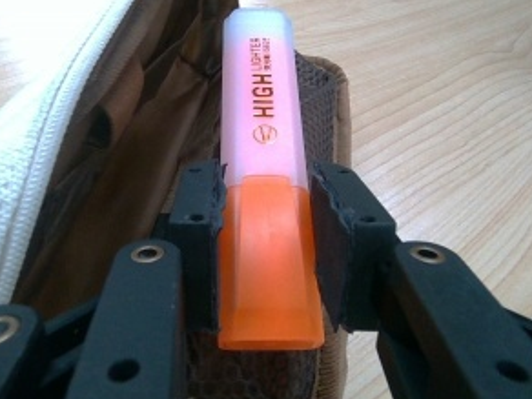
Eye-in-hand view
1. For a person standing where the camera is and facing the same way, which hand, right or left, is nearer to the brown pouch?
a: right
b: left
b
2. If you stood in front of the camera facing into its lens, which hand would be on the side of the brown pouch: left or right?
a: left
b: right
b
